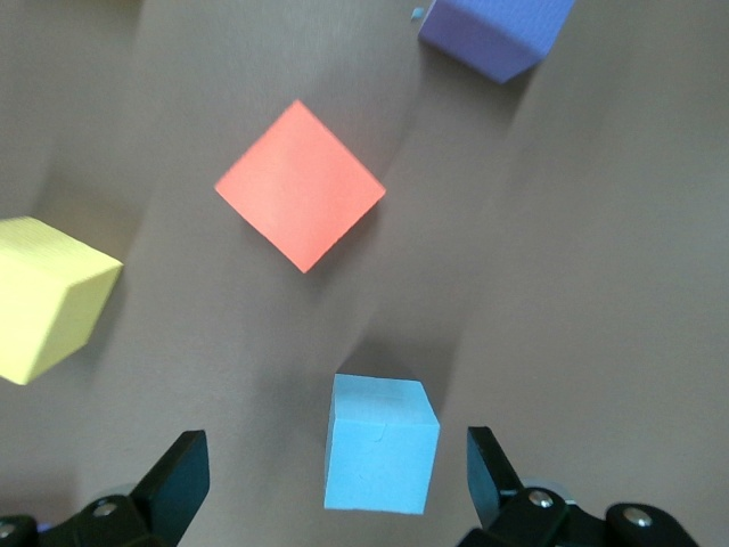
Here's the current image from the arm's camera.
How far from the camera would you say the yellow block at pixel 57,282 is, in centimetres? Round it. About 22 cm.
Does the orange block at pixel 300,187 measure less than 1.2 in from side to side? No.
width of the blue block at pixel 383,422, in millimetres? My estimate is 61 mm.
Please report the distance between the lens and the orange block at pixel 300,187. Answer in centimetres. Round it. Roughly 21 cm.
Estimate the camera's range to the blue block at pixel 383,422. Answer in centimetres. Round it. About 24 cm.
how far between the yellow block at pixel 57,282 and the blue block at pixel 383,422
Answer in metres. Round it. Estimated: 0.18 m.
